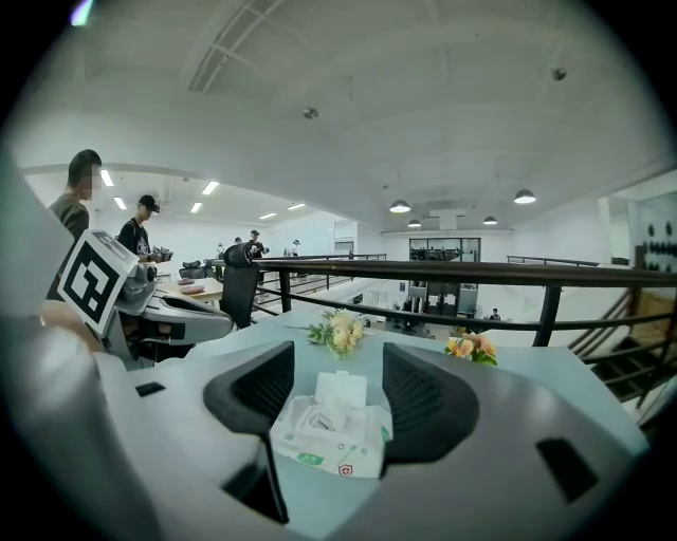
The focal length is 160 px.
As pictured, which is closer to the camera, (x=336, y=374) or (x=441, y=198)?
(x=336, y=374)

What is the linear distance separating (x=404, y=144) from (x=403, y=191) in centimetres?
198.6

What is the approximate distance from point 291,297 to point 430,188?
16.944 ft

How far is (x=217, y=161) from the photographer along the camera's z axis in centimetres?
160.1

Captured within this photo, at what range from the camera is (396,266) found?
61.9cm

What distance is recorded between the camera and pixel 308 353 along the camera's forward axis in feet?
1.439

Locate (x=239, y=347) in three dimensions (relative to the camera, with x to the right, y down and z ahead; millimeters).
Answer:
(-328, 261, 440)

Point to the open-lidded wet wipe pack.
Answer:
[331,431]

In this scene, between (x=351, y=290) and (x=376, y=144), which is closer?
(x=376, y=144)

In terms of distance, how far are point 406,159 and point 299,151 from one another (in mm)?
2413

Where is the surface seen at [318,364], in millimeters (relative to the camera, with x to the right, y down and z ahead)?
(-57, 260, 389)

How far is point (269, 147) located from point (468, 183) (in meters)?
5.106

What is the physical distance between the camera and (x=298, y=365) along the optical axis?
1.253ft

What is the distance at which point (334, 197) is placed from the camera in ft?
12.074

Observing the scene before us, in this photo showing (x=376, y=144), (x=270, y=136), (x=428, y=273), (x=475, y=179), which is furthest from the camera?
(x=475, y=179)

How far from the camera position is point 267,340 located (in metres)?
0.495

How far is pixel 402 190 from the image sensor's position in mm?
4546

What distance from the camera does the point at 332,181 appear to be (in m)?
3.420
